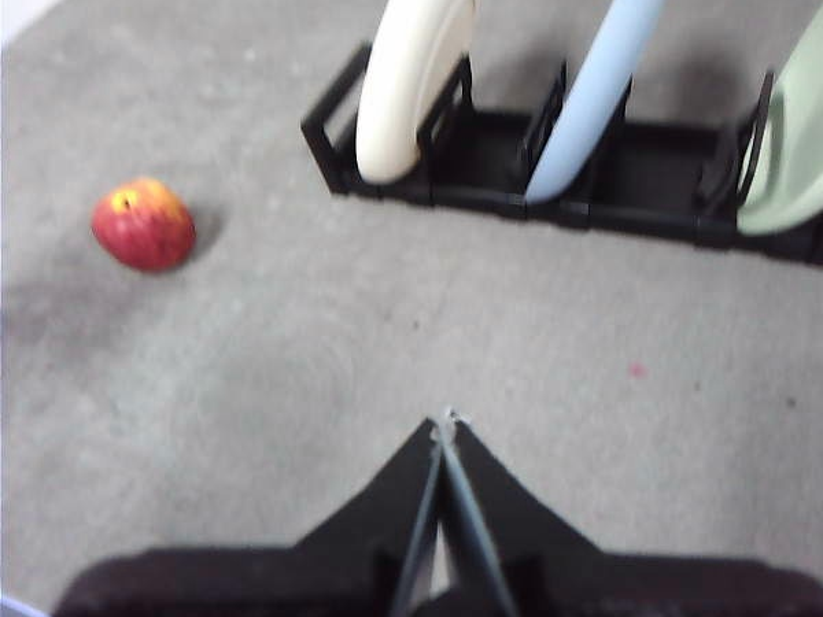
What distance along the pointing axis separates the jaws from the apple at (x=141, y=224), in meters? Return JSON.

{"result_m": 0.372}

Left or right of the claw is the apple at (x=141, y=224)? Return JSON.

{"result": "left"}

